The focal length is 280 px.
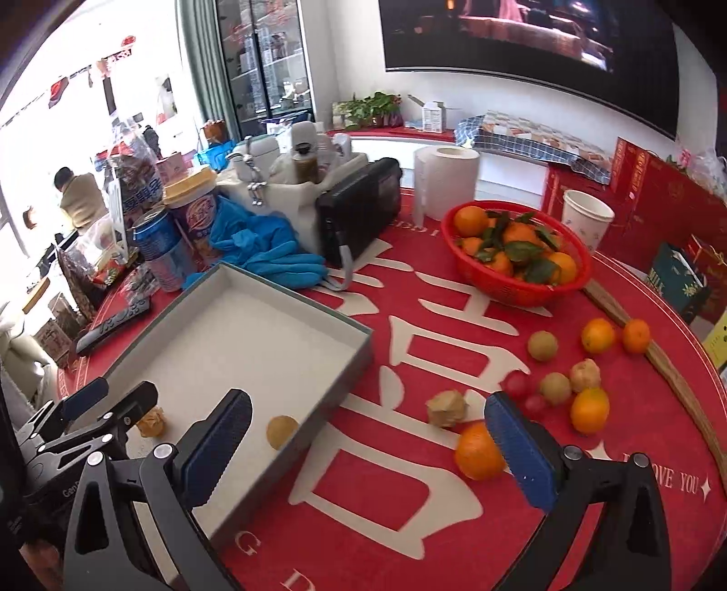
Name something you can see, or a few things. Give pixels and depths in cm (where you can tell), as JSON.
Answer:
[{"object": "black radio", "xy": [359, 209], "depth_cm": 28.8}, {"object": "wooden stick", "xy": [673, 378]}, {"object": "shallow grey box", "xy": [355, 364], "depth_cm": 19.0}, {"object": "papery husked fruit", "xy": [151, 424], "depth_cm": 16.2}, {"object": "paper cup", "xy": [586, 218], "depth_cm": 23.3}, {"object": "round tan fruit", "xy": [282, 431], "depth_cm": 16.5}]

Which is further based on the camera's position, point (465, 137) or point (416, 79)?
point (416, 79)

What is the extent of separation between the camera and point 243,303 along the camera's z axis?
0.915ft

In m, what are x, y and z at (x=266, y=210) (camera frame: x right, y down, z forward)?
(-0.115, -0.117, 0.295)

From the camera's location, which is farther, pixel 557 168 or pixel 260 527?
pixel 557 168

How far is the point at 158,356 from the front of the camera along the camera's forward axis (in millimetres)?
237

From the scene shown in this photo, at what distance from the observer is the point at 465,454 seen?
0.14m

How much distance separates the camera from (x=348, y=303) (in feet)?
0.90

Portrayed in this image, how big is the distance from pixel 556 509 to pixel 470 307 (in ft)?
0.73

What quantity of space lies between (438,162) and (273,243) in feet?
0.73

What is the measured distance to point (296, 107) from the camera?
159.2 centimetres

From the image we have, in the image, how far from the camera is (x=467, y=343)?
0.741 ft

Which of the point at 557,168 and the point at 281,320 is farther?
the point at 557,168

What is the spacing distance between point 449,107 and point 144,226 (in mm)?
1749

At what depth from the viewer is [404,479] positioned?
0.512 feet

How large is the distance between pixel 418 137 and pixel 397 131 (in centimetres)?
15.7

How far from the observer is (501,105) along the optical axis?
1.16 meters

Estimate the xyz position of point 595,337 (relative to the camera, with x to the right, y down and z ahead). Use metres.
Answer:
(0.199, 0.023, 0.183)
